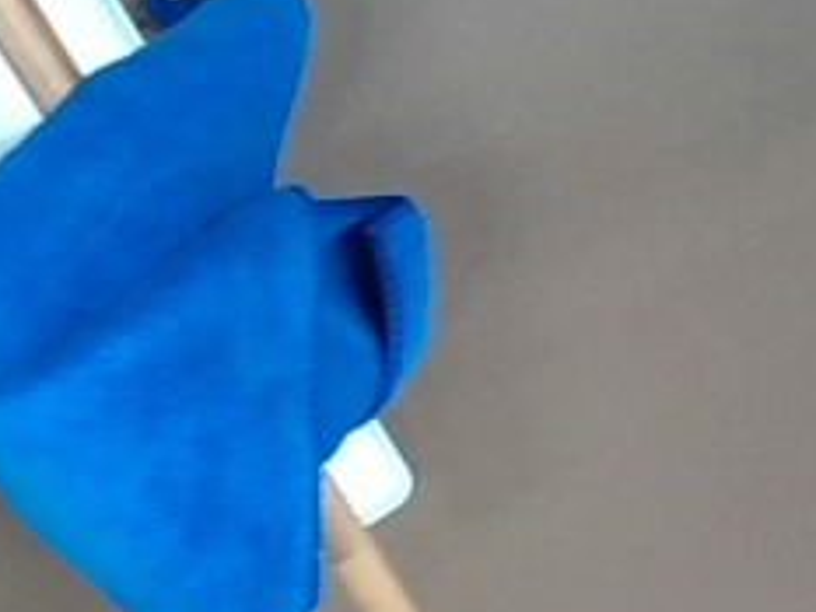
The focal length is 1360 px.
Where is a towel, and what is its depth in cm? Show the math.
Pixel: (138, 326)
Opposite edges: (25, 136), (316, 486)
Span in the image = sqrt((316 - 25)^2 + (486 - 136)^2) = 455 px
Actual span ≈ 11.2 cm
Distance from the camera = focal length * actual span / span in the image = 1360 * 11.2 / 455 = 33.5 cm
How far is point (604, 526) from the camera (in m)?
0.542
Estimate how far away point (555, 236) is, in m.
0.497
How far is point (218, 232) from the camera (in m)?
0.353
